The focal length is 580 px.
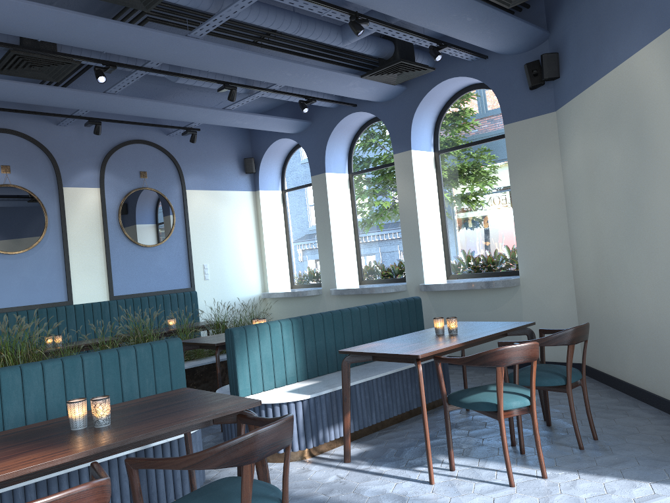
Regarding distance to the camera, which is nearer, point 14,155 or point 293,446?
point 293,446

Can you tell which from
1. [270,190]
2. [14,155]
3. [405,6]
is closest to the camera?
[405,6]

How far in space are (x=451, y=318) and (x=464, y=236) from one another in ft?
11.1

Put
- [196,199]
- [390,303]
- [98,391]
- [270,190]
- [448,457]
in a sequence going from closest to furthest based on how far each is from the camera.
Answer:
1. [98,391]
2. [448,457]
3. [390,303]
4. [196,199]
5. [270,190]

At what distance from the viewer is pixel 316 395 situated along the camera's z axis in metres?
4.10

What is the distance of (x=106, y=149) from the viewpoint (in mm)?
8028

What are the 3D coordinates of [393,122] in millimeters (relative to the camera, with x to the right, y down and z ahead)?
(755, -1662, 7520)

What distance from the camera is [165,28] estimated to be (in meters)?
5.95

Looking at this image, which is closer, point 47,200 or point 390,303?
point 390,303

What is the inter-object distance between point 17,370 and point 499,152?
18.5 ft

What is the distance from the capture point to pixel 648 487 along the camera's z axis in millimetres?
3099

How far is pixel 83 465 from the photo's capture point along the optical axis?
2.99 m

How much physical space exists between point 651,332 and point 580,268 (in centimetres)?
132

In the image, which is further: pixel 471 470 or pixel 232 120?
pixel 232 120

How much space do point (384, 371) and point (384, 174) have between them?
4215mm

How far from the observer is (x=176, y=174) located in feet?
28.7

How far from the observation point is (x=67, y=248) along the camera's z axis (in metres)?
7.54

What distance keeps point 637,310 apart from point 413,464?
7.54 ft

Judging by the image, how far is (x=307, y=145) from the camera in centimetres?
873

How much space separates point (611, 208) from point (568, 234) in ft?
3.30

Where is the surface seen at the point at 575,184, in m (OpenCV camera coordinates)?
(2.33, -0.65, 5.66)

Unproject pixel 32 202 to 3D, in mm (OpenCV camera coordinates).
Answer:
(-3780, -618, 7307)

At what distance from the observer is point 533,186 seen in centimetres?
620
